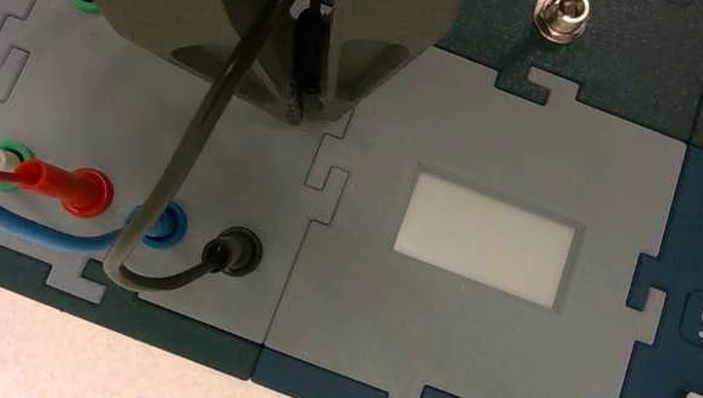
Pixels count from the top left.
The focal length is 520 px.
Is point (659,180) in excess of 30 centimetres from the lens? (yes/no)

no

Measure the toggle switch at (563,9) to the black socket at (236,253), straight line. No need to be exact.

12 centimetres

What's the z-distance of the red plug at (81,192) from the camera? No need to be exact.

14 centimetres

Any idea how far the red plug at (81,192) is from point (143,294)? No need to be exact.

3 centimetres

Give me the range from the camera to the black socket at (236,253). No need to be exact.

14 centimetres

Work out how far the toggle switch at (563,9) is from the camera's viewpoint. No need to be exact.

15 centimetres

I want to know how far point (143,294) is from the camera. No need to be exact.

14 centimetres

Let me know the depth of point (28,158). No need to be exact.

14 centimetres

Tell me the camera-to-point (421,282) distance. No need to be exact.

14 centimetres

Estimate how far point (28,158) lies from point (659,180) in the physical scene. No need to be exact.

18 centimetres

